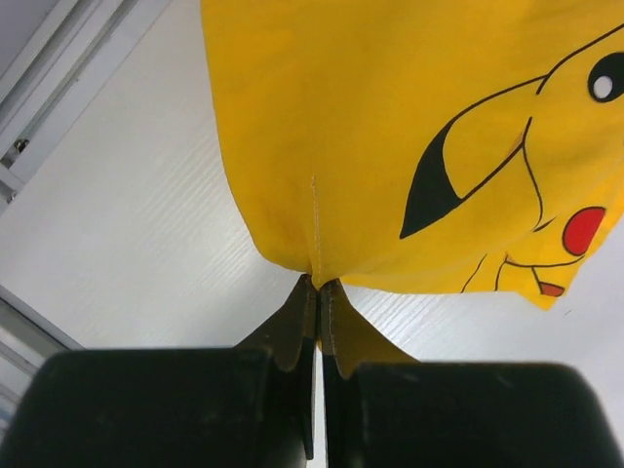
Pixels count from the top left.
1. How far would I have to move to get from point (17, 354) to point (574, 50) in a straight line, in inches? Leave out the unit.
16.9
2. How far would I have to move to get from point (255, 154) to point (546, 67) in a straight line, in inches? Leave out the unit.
7.0
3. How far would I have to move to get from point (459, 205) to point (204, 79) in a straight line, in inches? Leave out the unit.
7.1
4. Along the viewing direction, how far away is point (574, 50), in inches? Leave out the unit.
8.6
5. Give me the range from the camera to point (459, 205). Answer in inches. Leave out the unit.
9.3
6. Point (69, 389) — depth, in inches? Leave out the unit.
1.3
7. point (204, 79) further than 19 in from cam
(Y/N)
N
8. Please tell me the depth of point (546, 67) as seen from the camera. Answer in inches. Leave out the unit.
8.6
